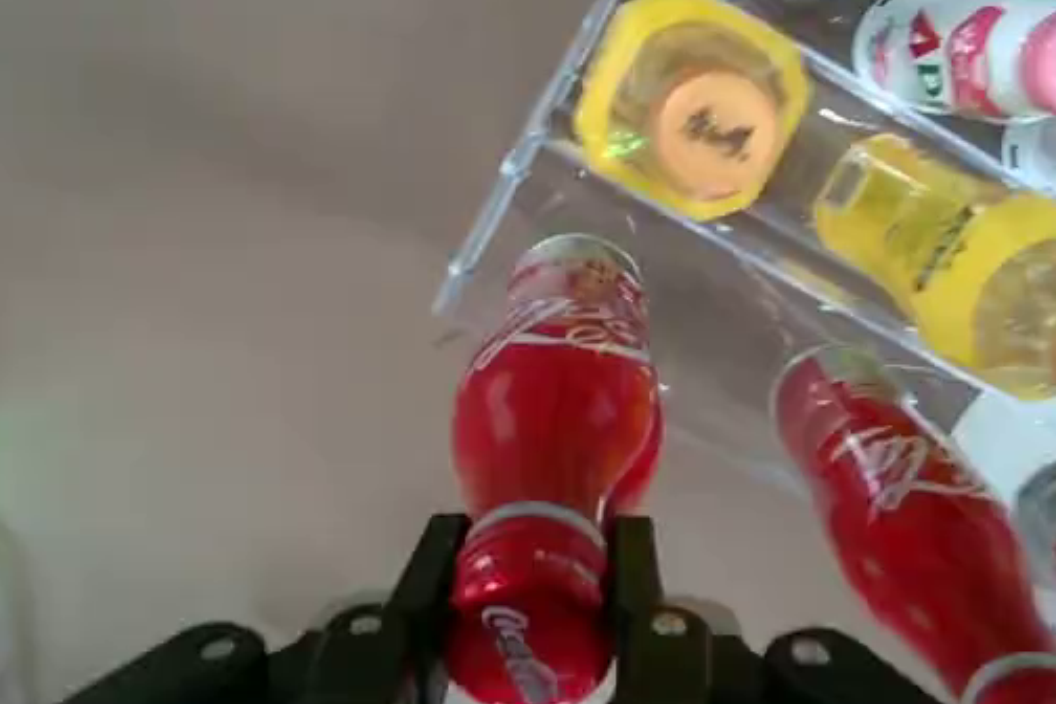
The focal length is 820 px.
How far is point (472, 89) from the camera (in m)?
0.490
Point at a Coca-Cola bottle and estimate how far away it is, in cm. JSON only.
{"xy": [556, 411], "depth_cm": 16.8}
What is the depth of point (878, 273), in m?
0.324
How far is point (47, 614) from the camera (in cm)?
61.6
